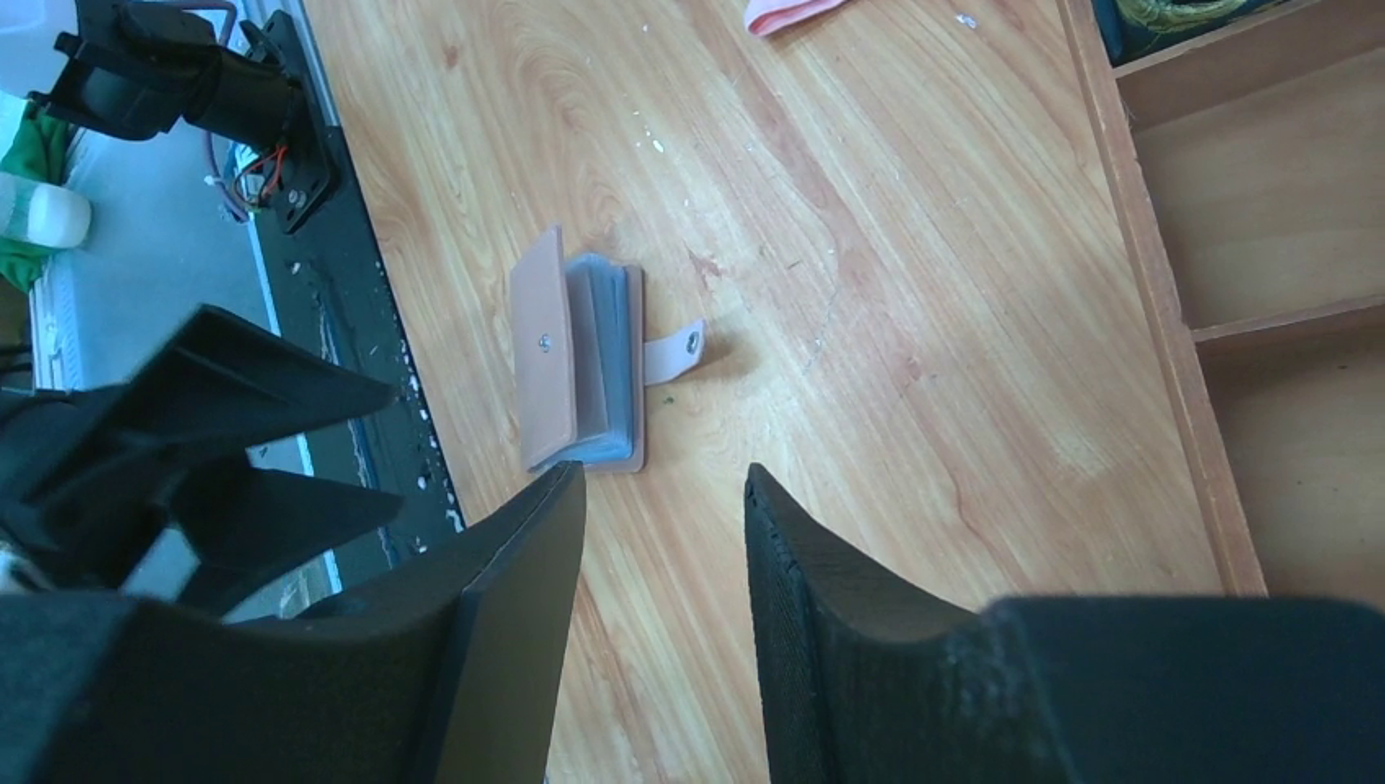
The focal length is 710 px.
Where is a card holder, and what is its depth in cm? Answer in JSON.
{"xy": [588, 363], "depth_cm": 33.8}
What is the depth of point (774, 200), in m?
0.322
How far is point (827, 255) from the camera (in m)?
0.306
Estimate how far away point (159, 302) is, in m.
0.658
